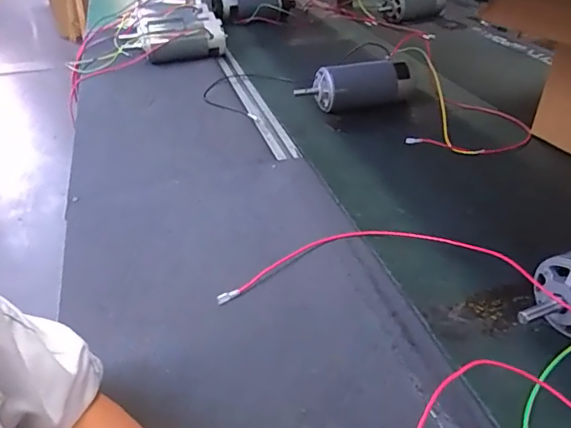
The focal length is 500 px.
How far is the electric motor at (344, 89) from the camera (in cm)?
94.2
